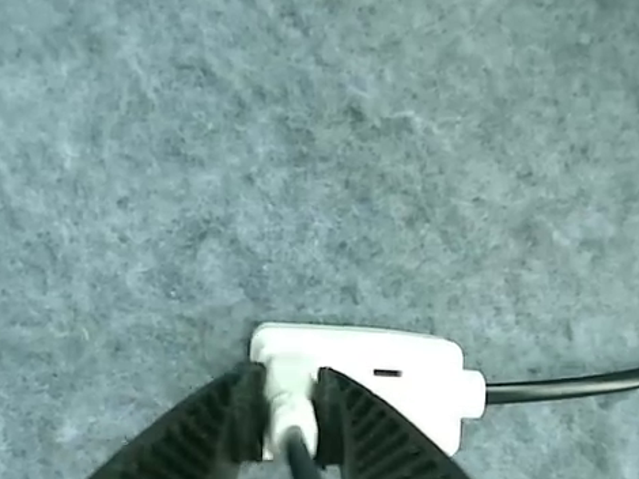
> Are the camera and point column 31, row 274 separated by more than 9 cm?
yes
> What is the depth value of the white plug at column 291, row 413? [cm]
11.6
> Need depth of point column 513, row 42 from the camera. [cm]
16.0
